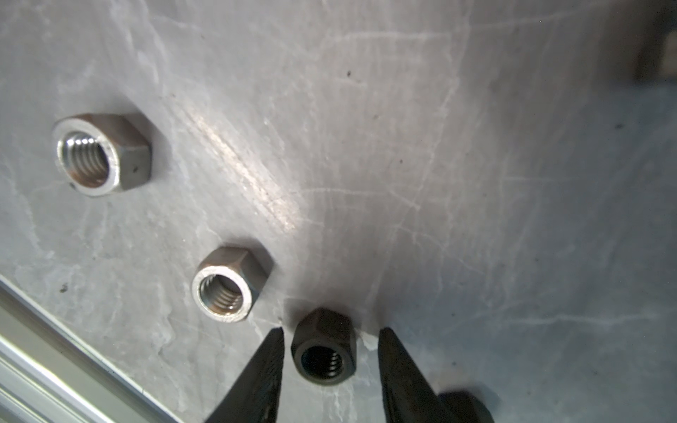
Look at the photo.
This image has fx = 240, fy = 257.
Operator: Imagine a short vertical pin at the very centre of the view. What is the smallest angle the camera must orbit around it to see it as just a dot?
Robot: 21 degrees
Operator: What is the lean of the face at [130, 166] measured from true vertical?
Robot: 3 degrees
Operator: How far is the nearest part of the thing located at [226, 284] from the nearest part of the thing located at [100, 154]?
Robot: 3.3 cm
